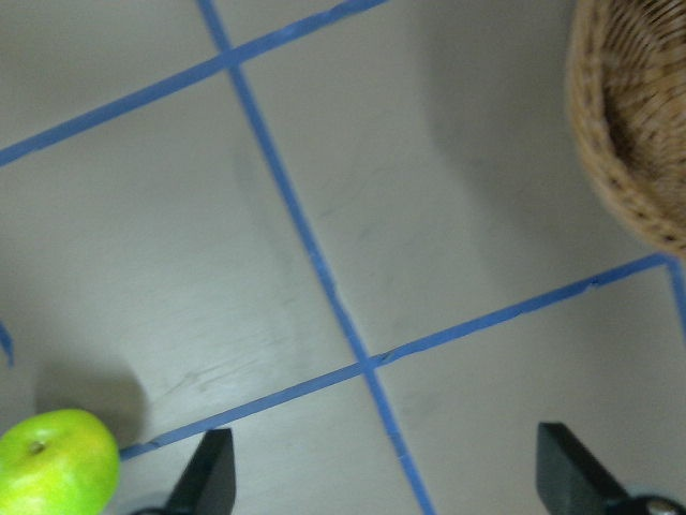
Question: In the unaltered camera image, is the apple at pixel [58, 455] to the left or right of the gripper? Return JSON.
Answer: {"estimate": "left"}

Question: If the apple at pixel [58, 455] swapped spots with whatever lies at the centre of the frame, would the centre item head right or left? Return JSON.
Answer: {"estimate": "left"}

